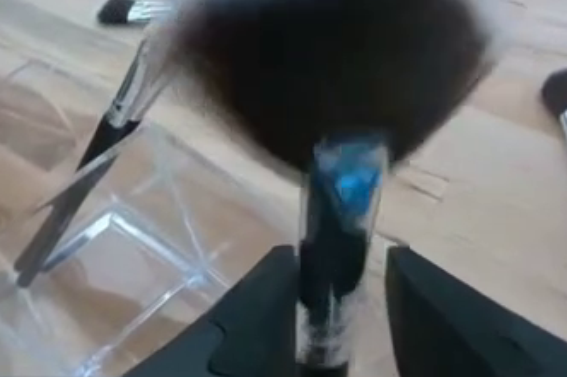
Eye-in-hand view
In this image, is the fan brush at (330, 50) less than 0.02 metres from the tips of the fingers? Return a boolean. False
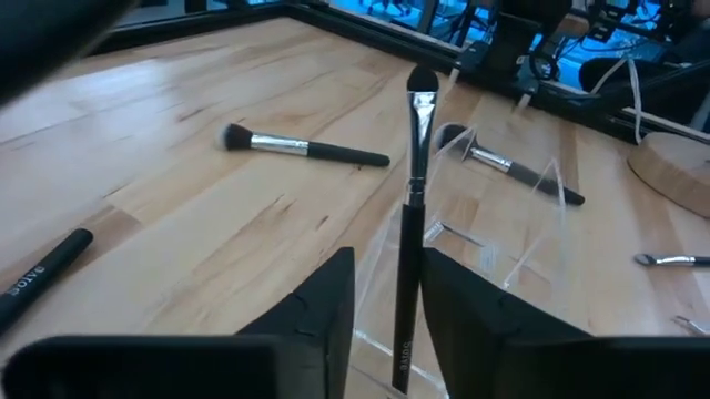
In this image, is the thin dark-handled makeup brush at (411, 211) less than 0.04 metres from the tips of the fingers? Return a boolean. True
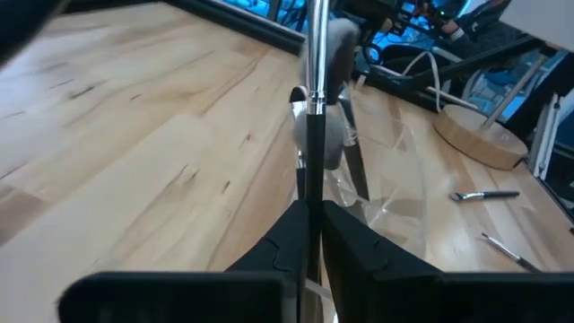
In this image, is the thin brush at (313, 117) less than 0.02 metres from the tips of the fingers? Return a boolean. False
